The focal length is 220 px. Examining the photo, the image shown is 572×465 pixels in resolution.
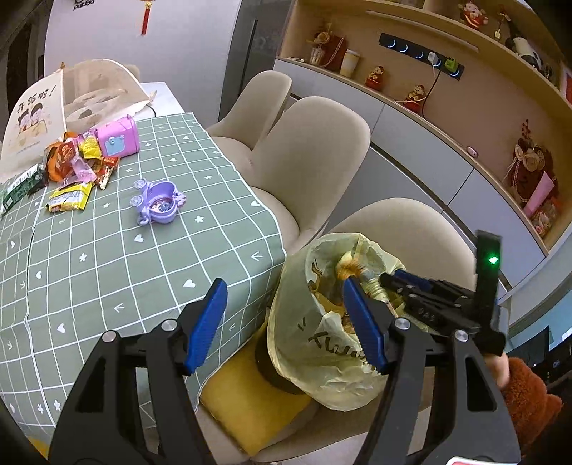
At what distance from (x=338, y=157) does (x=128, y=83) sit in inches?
31.05

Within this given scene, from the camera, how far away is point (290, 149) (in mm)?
787

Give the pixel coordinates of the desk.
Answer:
(89, 268)

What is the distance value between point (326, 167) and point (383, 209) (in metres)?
0.367

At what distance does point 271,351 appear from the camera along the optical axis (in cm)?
27.0

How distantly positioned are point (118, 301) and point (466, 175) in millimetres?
909

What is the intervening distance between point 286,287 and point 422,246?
0.772 feet

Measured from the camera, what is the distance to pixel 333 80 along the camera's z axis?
2.761 ft

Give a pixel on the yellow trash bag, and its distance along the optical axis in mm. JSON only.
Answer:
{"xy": [322, 343], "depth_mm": 208}

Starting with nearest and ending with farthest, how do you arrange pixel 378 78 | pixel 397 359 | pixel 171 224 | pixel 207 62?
1. pixel 397 359
2. pixel 171 224
3. pixel 378 78
4. pixel 207 62

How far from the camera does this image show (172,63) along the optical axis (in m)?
1.337

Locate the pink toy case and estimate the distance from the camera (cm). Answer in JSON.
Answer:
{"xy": [118, 135], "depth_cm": 31.8}

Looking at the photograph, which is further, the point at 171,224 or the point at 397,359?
the point at 171,224

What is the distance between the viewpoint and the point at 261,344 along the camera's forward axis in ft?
1.290

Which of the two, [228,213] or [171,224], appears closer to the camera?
[171,224]

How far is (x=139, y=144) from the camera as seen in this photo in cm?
37.9

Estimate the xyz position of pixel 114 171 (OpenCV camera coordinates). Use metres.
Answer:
(-0.343, -0.115, 0.334)

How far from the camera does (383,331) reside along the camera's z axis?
69mm

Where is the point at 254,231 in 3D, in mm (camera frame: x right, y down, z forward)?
(-44, 5, 325)

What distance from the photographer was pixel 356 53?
0.891 meters
